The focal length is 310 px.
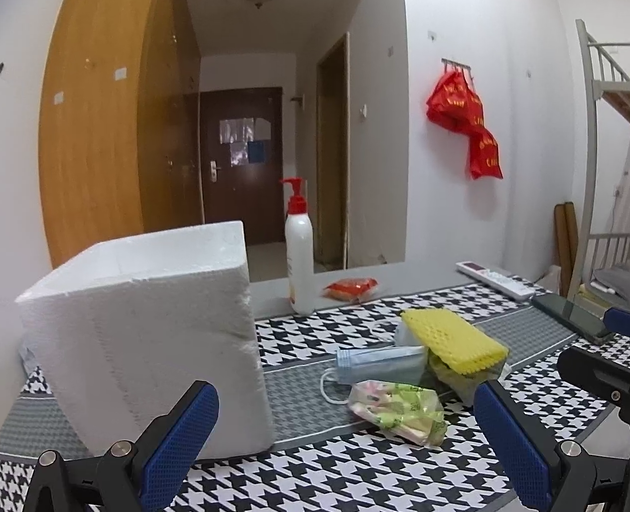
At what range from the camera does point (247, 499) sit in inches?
6.68

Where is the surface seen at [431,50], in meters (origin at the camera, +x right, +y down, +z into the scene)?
(0.560, -1.090, 1.266)

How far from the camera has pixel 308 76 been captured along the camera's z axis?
2.96m

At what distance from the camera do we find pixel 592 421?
0.18 m

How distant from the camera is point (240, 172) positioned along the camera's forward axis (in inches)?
145.75

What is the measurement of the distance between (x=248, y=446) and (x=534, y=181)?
219.2cm

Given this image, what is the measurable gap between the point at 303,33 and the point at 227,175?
6.385 ft

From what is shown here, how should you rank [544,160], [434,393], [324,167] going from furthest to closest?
[324,167]
[544,160]
[434,393]

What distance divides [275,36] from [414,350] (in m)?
3.74

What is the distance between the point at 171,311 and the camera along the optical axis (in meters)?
0.17

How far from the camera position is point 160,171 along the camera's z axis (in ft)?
5.35

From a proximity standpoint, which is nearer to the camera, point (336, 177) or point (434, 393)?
point (434, 393)

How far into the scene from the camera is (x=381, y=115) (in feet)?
5.28

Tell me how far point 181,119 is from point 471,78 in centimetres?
221.1

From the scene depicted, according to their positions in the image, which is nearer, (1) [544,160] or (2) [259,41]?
(1) [544,160]

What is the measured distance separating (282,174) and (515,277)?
3.56 metres

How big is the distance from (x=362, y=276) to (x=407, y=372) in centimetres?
33.4

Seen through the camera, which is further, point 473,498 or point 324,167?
point 324,167

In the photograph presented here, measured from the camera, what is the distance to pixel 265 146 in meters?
3.70

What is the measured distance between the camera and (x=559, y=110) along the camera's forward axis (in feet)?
5.13

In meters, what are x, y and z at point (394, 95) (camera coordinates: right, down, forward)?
(0.395, -0.860, 1.441)

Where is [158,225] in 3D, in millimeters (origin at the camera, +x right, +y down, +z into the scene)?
(-870, -190, 1558)

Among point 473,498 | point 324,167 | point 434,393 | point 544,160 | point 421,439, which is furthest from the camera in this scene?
point 324,167
